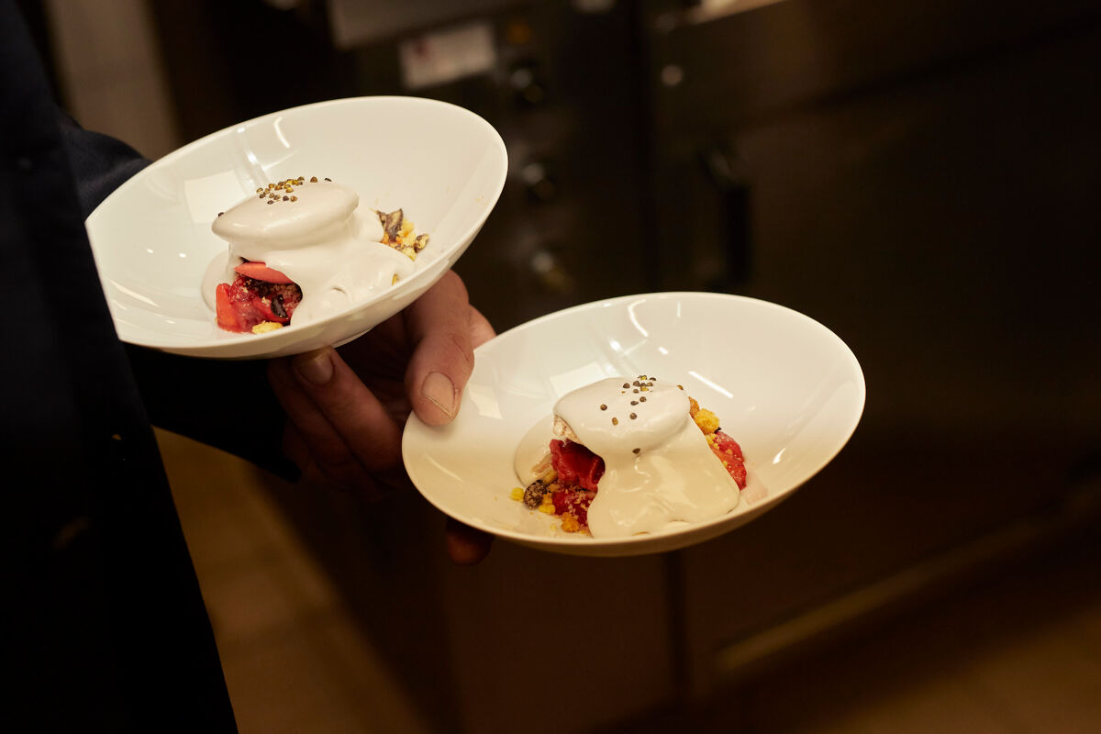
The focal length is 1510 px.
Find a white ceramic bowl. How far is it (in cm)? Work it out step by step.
Position in the image: (667, 342)
Opposite edges: (403, 448), (859, 365)
Span in pixels = √((859 - 403)² + (448 - 365)²) = 463 px
True span ≈ 22.5 cm
Distance from the camera = focal length · true span / span in pixels = 1510 · 22.5 / 463 = 73.4 cm
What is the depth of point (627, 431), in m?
0.684
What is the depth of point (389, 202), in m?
0.782
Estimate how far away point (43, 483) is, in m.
0.557
